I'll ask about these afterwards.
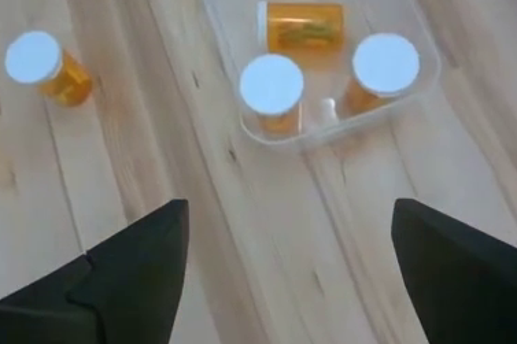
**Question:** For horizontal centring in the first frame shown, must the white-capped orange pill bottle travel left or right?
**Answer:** Left.

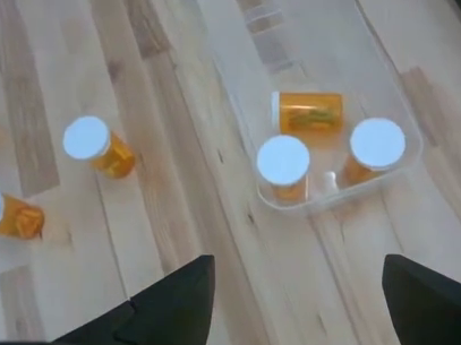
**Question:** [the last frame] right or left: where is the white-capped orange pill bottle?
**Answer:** Right.

